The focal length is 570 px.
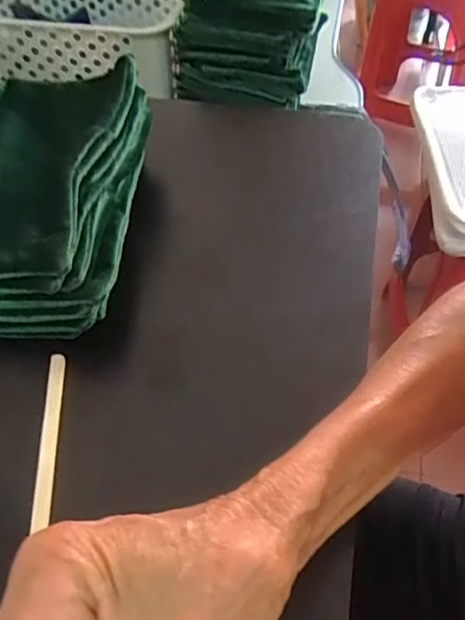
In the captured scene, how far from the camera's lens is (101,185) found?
1.136 ft

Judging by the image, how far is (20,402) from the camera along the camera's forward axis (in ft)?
1.034

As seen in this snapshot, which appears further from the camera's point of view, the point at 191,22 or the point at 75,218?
the point at 191,22

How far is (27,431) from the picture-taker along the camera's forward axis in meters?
0.314

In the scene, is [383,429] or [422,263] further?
[422,263]

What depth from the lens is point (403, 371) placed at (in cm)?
24.9

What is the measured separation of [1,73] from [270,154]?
0.327 meters

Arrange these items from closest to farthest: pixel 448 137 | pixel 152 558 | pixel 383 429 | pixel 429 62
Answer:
pixel 152 558
pixel 383 429
pixel 448 137
pixel 429 62

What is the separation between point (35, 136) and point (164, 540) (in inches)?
11.72

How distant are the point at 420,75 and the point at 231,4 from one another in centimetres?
164.0

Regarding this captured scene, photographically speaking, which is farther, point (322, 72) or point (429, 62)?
point (429, 62)

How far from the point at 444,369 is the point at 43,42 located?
50.2 cm

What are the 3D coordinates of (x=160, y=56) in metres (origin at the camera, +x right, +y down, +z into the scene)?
(-0.064, -0.231, 0.567)

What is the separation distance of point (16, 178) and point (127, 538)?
262 mm

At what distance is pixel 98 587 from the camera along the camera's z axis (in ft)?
0.522

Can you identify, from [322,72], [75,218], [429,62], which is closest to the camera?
[75,218]

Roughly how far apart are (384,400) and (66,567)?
0.139 m

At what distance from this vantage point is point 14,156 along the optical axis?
0.380 metres

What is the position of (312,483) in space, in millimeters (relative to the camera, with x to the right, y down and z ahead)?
(29, 63, 197)

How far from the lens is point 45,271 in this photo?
300 millimetres

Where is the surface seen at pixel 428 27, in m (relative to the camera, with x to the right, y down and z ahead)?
(0.618, -0.872, 1.838)

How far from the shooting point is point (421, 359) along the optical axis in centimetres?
25.3

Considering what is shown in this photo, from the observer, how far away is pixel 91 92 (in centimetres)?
39.9
